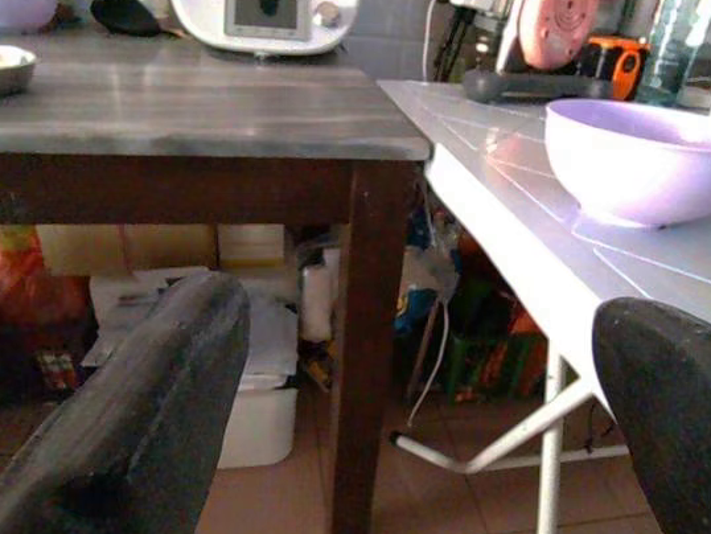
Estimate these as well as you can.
How far into the scene is pixel (95, 36), counting from the camera (inches)?
=> 34.8 inches
Report the depth value at pixel (467, 339). I need it in inches.
=> 40.1 inches
Tell me the distance from the camera to pixel (502, 514). I need it in inches.
=> 37.4 inches
How much distance lies between pixel (317, 461) and pixel (95, 36), point to point (inches)?
=> 33.1 inches
20 inches: is pixel (317, 461) farther than that from the camera? (yes/no)
=> yes
